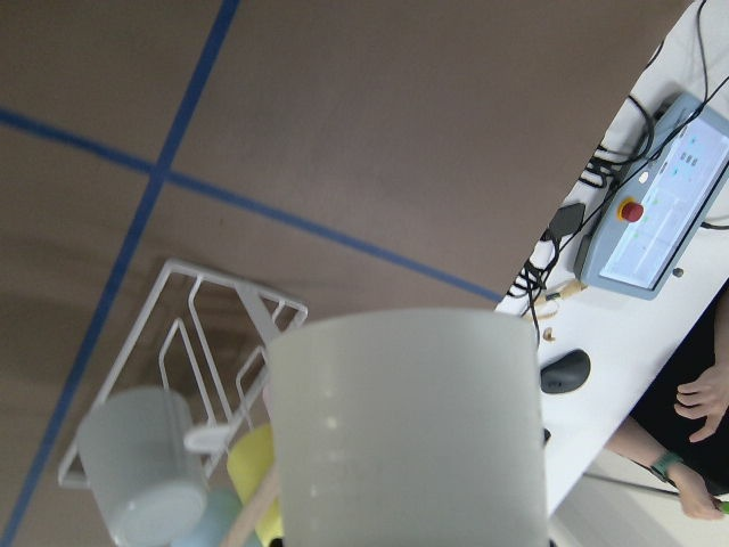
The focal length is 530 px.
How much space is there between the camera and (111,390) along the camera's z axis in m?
0.442

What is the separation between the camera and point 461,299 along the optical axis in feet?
1.911

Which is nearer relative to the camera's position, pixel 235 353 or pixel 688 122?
pixel 235 353

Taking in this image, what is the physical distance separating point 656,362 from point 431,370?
1.146 metres

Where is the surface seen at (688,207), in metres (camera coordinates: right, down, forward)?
(0.505, -0.100, 0.824)

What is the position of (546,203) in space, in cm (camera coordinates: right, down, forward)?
(19.5, -7.4, 57.0)

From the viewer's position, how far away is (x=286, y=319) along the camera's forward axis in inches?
19.08

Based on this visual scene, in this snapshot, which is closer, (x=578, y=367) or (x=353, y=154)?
(x=353, y=154)

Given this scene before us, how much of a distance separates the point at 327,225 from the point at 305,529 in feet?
1.181

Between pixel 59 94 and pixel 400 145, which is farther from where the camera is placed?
pixel 400 145

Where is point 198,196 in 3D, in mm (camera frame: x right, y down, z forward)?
(-127, -57, 400)

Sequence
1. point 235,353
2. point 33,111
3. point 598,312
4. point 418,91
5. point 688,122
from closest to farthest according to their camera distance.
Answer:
point 33,111
point 418,91
point 235,353
point 688,122
point 598,312

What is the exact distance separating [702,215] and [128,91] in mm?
860

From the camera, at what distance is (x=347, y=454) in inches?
4.38

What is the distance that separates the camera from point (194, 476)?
0.323m

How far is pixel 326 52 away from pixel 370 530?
358mm

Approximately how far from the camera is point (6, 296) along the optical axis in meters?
0.372

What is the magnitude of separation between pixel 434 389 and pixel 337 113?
345 mm

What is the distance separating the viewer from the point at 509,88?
0.479 m

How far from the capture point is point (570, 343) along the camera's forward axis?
35.56 inches

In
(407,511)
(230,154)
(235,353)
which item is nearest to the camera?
(407,511)

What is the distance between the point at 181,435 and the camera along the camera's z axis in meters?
0.345

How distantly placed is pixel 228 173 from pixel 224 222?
4.0cm
